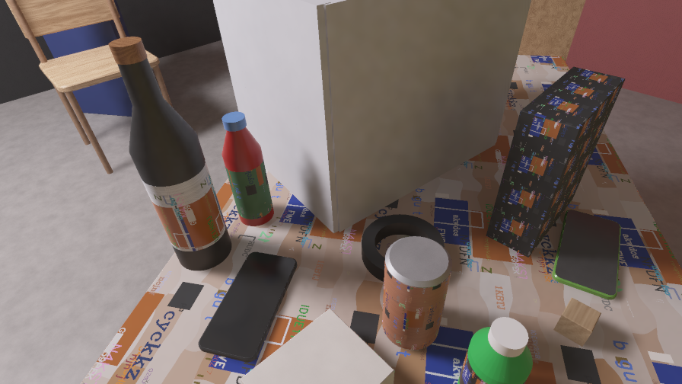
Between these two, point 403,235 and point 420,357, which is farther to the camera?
point 403,235

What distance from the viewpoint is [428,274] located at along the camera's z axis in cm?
37.2

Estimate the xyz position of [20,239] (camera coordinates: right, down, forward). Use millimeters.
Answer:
(-1312, 194, 1600)

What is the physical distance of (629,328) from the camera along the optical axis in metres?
0.45

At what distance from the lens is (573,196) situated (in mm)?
620

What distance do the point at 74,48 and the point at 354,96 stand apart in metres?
2.35

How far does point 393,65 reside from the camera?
48.5cm

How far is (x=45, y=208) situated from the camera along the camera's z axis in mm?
1748

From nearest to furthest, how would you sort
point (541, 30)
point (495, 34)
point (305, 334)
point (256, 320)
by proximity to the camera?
point (305, 334) < point (256, 320) < point (495, 34) < point (541, 30)

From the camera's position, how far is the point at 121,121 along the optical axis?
2.35 metres

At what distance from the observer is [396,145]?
0.57 m

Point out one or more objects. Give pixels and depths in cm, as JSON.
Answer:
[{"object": "block", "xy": [577, 321], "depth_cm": 42.6}, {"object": "bottle", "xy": [246, 171], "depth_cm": 54.3}]

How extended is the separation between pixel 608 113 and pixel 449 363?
1.254 feet

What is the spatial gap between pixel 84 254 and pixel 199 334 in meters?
1.34

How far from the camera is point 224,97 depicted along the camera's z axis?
8.338 feet

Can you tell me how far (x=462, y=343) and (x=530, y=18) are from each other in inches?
36.83

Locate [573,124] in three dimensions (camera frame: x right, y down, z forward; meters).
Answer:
(0.247, -0.071, 0.415)
